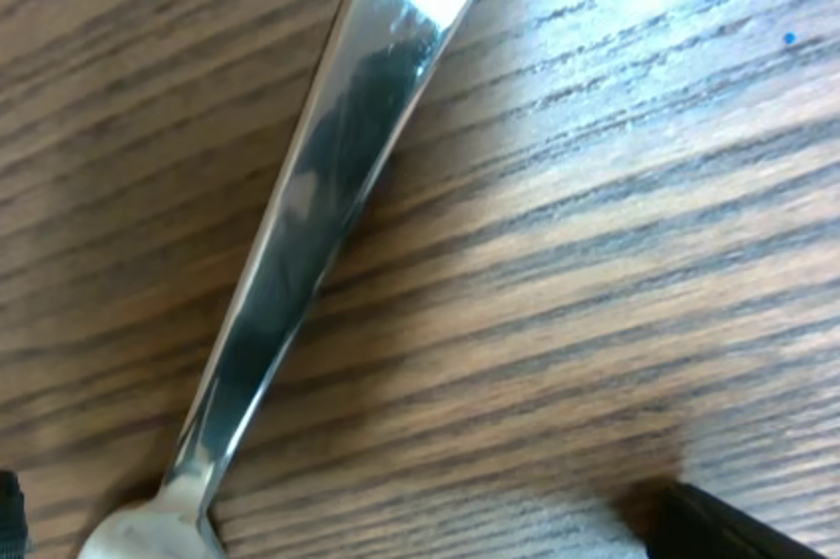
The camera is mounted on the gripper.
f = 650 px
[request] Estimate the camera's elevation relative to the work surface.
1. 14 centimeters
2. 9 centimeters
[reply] 2. 9 centimeters
